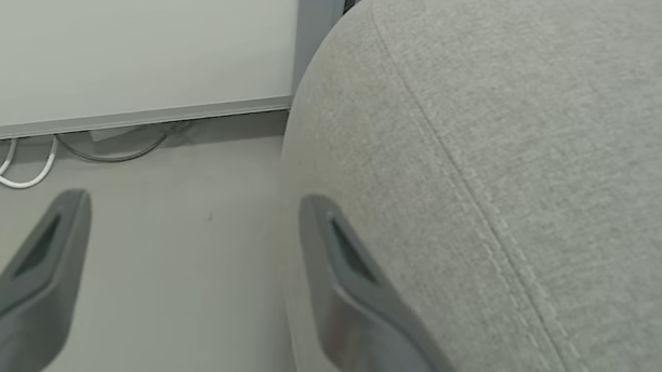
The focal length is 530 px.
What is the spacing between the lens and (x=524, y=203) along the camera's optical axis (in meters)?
0.198

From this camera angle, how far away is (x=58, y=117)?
1.945 ft

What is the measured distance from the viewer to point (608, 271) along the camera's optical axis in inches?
6.91

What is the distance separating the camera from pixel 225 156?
0.704m

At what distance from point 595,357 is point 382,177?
0.108 m

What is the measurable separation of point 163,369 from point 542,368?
0.399 metres

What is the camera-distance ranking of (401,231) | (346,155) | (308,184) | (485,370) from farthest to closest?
(308,184) → (346,155) → (401,231) → (485,370)

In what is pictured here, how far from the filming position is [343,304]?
81mm

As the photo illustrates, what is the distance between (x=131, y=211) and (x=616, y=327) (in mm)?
546

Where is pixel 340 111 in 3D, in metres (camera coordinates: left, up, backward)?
(-0.004, 0.040, -0.291)

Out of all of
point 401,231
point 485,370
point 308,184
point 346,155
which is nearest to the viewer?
point 485,370

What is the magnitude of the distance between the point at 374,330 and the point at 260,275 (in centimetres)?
51.1

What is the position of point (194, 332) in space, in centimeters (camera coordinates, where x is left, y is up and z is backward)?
(13.4, -14.6, -51.2)

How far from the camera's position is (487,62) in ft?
0.832

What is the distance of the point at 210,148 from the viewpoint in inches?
27.97

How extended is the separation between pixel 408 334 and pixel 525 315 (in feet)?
0.366

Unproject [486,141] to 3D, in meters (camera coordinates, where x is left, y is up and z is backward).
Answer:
(-0.057, 0.017, -0.221)

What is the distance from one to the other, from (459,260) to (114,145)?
0.595 metres

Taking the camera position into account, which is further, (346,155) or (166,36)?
(166,36)

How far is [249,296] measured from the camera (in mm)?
552

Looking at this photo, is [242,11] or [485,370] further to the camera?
[242,11]

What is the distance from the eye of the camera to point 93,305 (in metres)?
0.511

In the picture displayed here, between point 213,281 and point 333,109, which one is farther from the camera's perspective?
point 213,281
